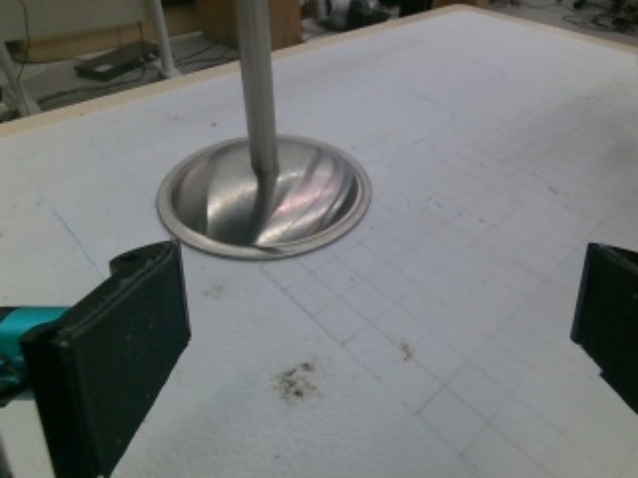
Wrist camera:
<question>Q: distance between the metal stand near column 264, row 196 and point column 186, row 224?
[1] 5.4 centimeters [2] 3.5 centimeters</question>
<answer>1</answer>
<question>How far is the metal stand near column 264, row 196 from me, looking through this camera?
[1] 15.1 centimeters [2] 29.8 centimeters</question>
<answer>2</answer>
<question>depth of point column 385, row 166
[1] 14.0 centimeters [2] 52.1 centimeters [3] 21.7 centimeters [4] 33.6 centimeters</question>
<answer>4</answer>
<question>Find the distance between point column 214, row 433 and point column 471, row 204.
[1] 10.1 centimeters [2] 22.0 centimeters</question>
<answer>2</answer>
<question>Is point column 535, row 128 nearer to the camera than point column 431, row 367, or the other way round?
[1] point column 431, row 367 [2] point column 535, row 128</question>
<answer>1</answer>
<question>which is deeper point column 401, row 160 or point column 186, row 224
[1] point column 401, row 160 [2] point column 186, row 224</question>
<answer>1</answer>
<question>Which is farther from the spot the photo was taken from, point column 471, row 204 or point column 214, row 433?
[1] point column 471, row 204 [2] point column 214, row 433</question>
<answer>1</answer>
